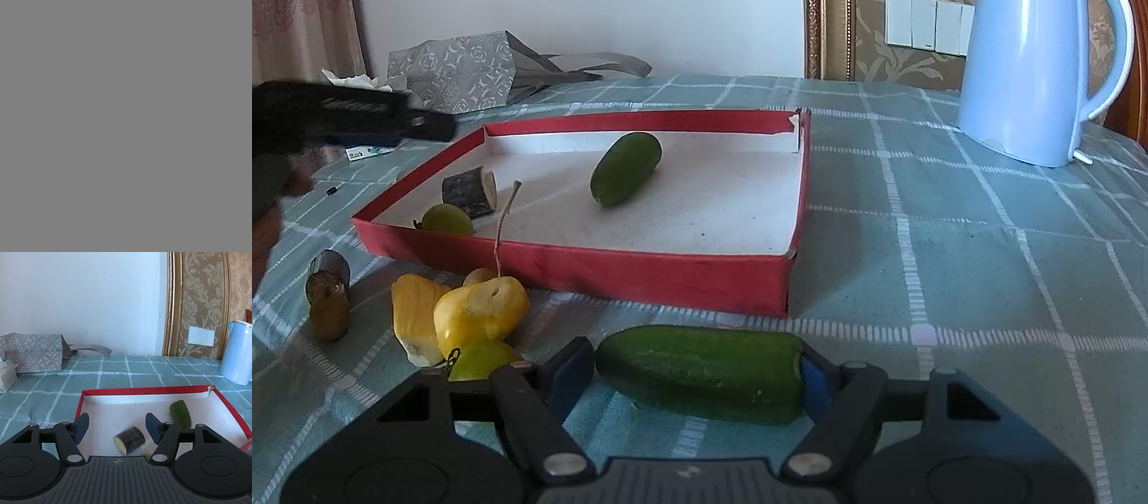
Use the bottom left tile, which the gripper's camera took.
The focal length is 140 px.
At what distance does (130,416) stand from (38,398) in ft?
0.723

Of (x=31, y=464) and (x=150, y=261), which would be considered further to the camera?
(x=150, y=261)

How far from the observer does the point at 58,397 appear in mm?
312

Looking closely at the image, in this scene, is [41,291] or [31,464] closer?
[31,464]

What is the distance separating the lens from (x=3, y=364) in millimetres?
297

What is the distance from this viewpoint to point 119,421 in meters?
0.260

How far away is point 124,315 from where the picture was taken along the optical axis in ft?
2.181

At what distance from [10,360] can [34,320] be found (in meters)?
0.392

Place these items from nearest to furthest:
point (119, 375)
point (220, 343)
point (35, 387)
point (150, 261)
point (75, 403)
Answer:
1. point (75, 403)
2. point (35, 387)
3. point (119, 375)
4. point (150, 261)
5. point (220, 343)

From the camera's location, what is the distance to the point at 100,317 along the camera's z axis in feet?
2.156

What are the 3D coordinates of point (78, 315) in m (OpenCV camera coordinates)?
(-0.231, -0.310, 0.637)

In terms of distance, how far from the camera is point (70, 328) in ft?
2.162

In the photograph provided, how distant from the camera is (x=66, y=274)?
1.742ft

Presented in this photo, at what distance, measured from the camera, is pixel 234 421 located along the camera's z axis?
234 mm

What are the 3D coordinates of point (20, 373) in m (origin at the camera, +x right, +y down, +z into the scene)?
(-0.360, -0.016, 0.401)

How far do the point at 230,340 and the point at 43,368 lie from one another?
675 millimetres

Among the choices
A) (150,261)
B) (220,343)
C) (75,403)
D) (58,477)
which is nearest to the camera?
(58,477)

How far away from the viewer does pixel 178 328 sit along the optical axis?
2.061 ft

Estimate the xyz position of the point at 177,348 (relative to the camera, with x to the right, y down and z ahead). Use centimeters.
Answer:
(25.6, -14.7, 67.7)

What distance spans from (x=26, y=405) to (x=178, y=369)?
1.588 ft

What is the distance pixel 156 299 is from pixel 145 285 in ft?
0.298

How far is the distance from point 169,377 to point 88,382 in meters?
0.243

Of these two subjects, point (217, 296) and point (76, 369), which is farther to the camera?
point (217, 296)
